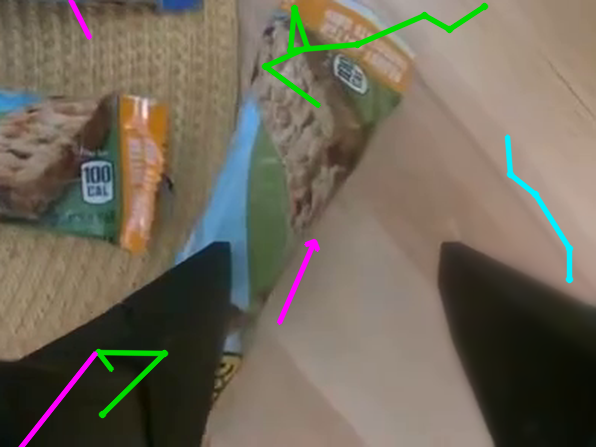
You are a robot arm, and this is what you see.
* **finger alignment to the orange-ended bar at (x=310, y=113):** Left by 1 cm and up by 3 cm.
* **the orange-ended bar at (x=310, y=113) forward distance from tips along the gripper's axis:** 1 cm.
